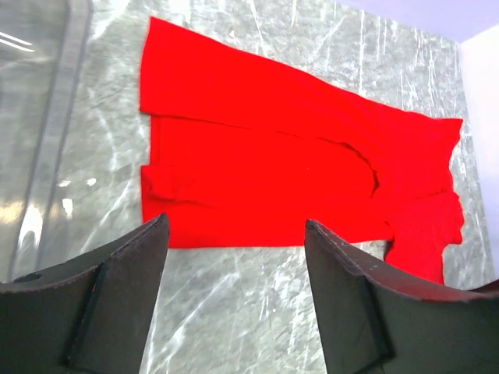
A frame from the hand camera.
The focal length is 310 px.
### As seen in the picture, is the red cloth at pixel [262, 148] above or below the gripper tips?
Above

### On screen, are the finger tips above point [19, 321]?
Yes

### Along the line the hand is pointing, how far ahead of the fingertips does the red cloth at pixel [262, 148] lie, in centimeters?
Roughly 20.7 cm

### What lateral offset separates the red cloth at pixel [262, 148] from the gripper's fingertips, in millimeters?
Right by 21 mm

